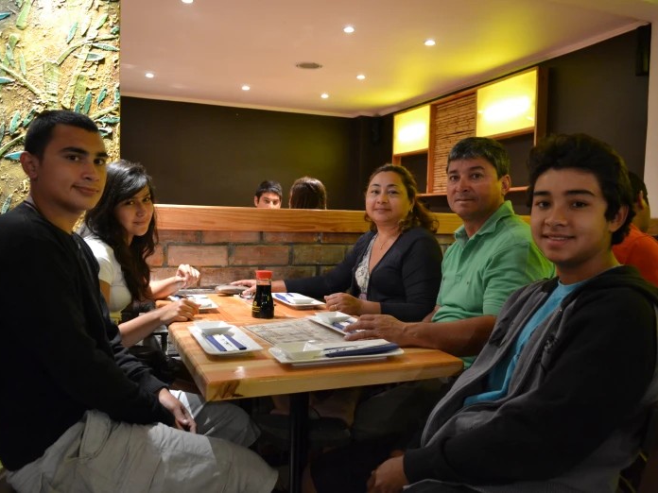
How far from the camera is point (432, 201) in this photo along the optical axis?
6687mm

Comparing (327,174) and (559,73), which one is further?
(327,174)

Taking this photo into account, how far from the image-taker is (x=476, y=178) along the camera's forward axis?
1.84 metres

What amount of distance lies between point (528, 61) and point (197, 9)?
10.9ft

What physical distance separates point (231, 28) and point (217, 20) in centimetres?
20

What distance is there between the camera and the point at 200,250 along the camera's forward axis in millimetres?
2547

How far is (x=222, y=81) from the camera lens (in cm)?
620

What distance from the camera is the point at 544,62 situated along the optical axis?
16.3 ft

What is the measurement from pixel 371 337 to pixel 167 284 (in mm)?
1170

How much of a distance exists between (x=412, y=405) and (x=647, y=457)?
0.75 meters

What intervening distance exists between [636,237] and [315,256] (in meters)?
1.56

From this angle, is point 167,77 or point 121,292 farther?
point 167,77

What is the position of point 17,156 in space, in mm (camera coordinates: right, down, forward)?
(-1225, -355, 1961)

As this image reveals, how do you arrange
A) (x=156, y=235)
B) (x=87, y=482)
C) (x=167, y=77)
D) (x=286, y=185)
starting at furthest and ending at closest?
(x=286, y=185)
(x=167, y=77)
(x=156, y=235)
(x=87, y=482)

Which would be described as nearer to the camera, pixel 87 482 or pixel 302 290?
pixel 87 482

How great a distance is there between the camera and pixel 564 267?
1.14 metres

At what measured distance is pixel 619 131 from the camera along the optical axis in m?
4.21

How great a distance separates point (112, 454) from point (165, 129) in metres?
6.71

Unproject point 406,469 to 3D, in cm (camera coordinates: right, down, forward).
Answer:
(17, 50, 111)

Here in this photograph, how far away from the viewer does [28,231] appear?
3.59 ft

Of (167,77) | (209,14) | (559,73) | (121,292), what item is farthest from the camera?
(167,77)

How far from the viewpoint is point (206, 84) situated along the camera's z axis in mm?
6350

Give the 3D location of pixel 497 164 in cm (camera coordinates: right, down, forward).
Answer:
(64, -31, 187)
